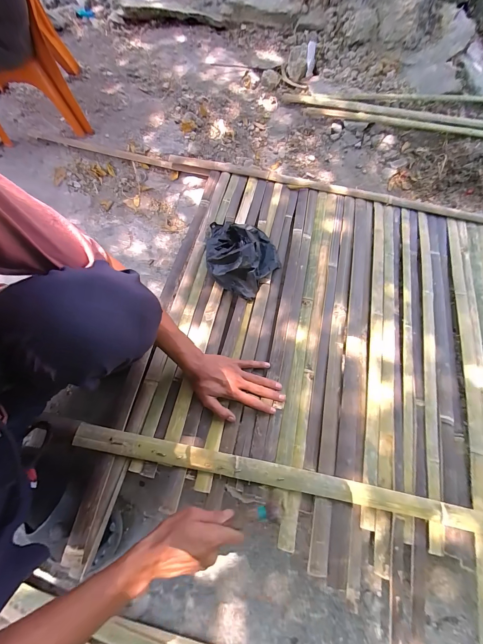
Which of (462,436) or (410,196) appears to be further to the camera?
(410,196)

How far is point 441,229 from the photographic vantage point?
82.2cm

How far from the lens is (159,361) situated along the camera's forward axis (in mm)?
604

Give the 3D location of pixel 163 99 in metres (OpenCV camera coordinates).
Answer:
(-0.316, -0.899, 1.021)

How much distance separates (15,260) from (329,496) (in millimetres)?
613

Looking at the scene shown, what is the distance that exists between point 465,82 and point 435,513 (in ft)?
4.557

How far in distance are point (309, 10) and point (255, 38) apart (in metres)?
0.239

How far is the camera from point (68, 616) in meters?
0.325

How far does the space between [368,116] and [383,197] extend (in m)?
0.343

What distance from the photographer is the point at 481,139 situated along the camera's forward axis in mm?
905

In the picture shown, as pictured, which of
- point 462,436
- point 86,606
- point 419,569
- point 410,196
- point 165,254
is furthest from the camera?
point 410,196

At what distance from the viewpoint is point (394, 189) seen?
0.915 meters

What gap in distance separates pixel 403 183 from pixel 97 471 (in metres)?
1.190

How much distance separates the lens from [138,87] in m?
1.061

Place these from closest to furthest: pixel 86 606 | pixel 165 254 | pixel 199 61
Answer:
1. pixel 86 606
2. pixel 165 254
3. pixel 199 61

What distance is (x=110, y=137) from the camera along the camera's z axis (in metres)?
0.963

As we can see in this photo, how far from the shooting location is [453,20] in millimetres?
1008

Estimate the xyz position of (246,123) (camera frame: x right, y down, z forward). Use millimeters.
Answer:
(15, -747, 964)

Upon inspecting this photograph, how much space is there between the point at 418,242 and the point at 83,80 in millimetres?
1445

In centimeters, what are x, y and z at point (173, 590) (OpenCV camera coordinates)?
(-13.4, 51.3, 54.1)

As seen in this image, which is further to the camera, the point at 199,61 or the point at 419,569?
the point at 199,61

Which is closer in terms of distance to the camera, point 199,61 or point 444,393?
point 444,393

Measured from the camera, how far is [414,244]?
78.3 cm
